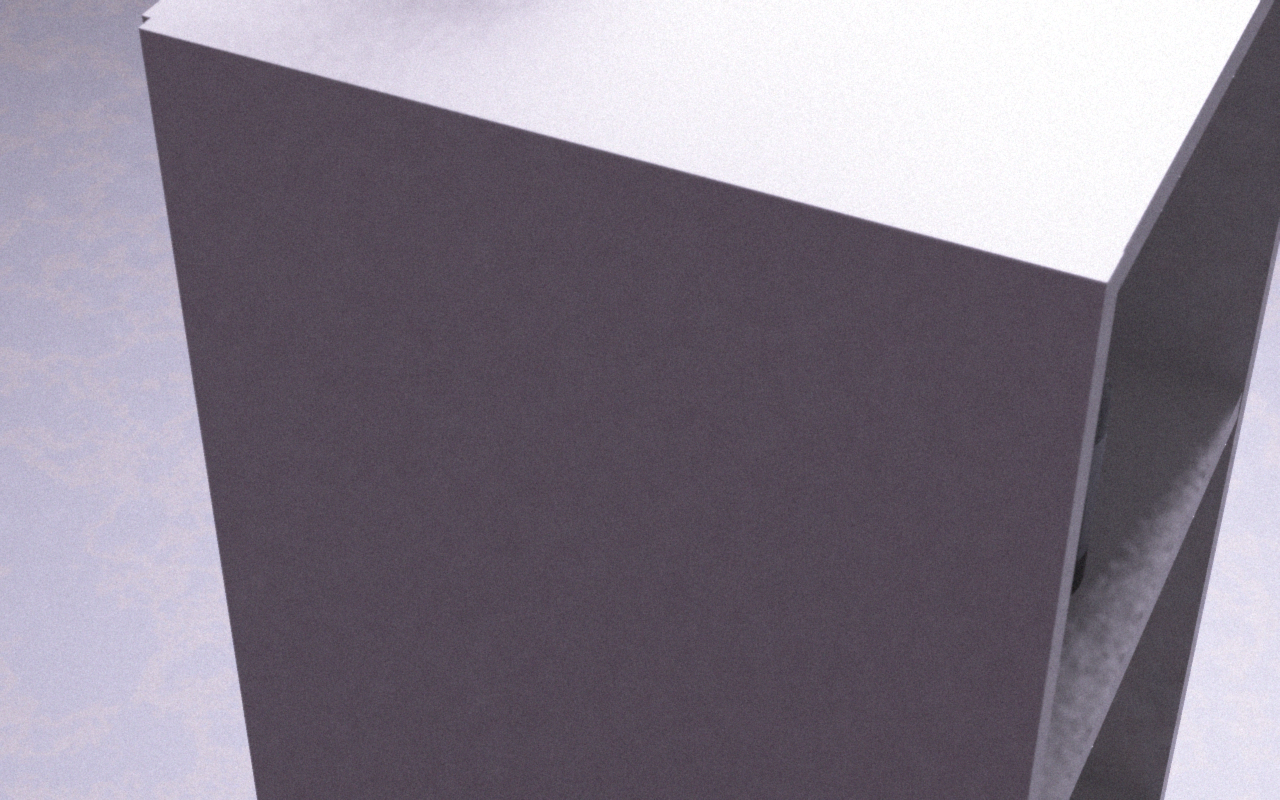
Operator: Roughly how much farther back than the point at [1129, 17] is the point at [1163, 718]?
Robot: About 33.6 cm.
Operator: Give an estimate of the distance between the point at [526, 103] and the point at [178, 9].
Robot: Around 10.2 cm, point to point.
Operator: distance camera the point at [937, 275]
Robot: Maybe 53.8 cm.
Operator: If I'm looking through this camera, how far away is the point at [178, 9]?
Robot: 61.1 cm from the camera.
Operator: How far from the camera would you say the point at [844, 34] is?
Robot: Somewhere near 60.2 cm.
Operator: Tell me the distance between the camera and the point at [526, 103].
Robot: The point at [526, 103] sits about 57.6 cm away.
Operator: What distance separates the point at [1163, 718] from the point at [937, 275]?
Robot: That's roughly 45.8 cm.
Operator: Could you estimate how far the point at [375, 268] is from the camera?
Robot: About 61.7 cm.
